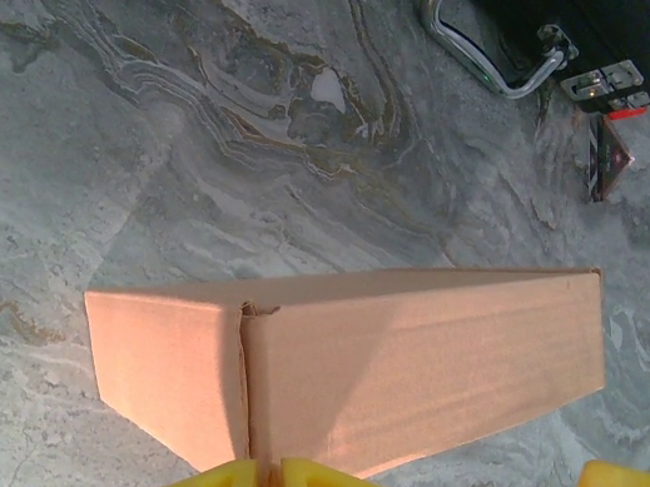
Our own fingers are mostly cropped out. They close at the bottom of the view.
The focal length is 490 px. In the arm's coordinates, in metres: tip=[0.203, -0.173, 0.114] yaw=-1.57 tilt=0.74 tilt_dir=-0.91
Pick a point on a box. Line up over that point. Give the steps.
Box: pixel (361, 374)
Going straight down, the gripper lands at: (184, 440)
Error right in the image ≈ 0.023 m
Error up in the image ≈ 0.019 m
Image right, in the arm's axes = (cos(yaw), sin(yaw)) = (cos(-1.57), sin(-1.57)) = (0.001, -1.000)
Image up, in the arm's axes = (-sin(yaw), cos(yaw)) = (1.000, 0.001)
Move = error right × image right + error up × image up = 0.023 × (0.001, -1.000) + 0.019 × (1.000, 0.001) = (0.019, -0.023) m
Target = tip + move = (0.203, -0.173) + (0.019, -0.023) = (0.222, -0.196) m
Length of the move = √(0.019² + (-0.023)²) = 0.030 m
Lined up already (within 0.02 m)? 0.030 ≥ 0.02, so no
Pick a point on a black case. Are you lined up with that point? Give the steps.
Black case: pixel (611, 31)
Going straight down, the gripper lands at: (184, 440)
Error right in the image ≈ 0.274 m
Error up in the image ≈ 0.184 m
Image right, in the arm's axes = (cos(yaw), sin(yaw)) = (cos(-1.57), sin(-1.57)) = (0.001, -1.000)
Image up, in the arm's axes = (-sin(yaw), cos(yaw)) = (1.000, 0.001)
Move = error right × image right + error up × image up = 0.274 × (0.001, -1.000) + 0.184 × (1.000, 0.001) = (0.184, -0.274) m
Target = tip + move = (0.203, -0.173) + (0.184, -0.274) = (0.387, -0.447) m
Length of the move = √(0.184² + (-0.274)²) = 0.330 m
Lined up (within 0.02 m)? 0.330 ≥ 0.02, so no
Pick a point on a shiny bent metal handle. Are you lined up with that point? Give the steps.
Shiny bent metal handle: pixel (447, 36)
Going straight down, the gripper lands at: (184, 440)
Error right in the image ≈ 0.184 m
Error up in the image ≈ 0.174 m
Image right, in the arm's axes = (cos(yaw), sin(yaw)) = (cos(-1.57), sin(-1.57)) = (0.001, -1.000)
Image up, in the arm's axes = (-sin(yaw), cos(yaw)) = (1.000, 0.001)
Move = error right × image right + error up × image up = 0.184 × (0.001, -1.000) + 0.174 × (1.000, 0.001) = (0.174, -0.184) m
Target = tip + move = (0.203, -0.173) + (0.174, -0.184) = (0.377, -0.357) m
Length of the move = √(0.174² + (-0.184)²) = 0.253 m
Lined up (within 0.02 m)? 0.253 ≥ 0.02, so no
